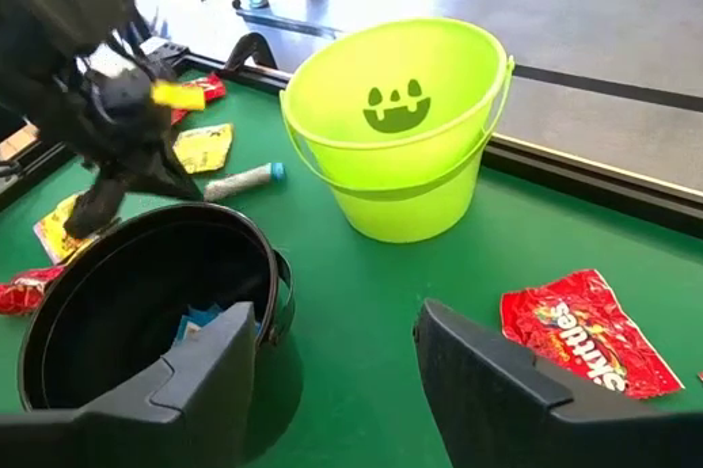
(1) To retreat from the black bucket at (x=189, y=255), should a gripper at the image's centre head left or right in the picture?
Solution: Right.
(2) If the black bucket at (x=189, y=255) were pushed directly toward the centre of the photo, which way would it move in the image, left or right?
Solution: Right.
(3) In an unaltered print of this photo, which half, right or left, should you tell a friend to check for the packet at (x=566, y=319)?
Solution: Right.
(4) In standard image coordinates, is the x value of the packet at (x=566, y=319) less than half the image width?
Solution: No.
